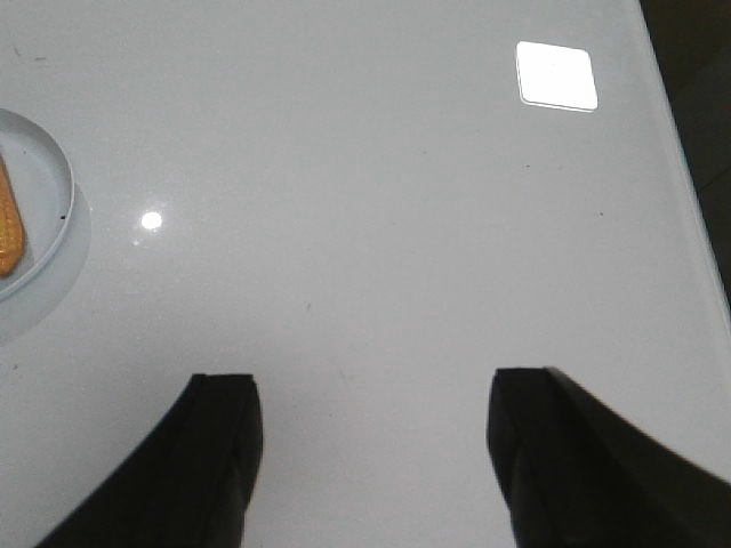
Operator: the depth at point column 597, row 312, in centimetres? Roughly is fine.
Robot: 47 centimetres
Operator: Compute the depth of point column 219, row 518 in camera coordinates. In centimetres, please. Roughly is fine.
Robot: 8 centimetres
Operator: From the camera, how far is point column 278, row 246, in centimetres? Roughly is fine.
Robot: 45 centimetres
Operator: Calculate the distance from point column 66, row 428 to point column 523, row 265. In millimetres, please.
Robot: 361 millimetres
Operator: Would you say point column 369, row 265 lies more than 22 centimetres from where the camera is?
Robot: yes
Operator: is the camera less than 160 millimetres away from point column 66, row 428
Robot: no
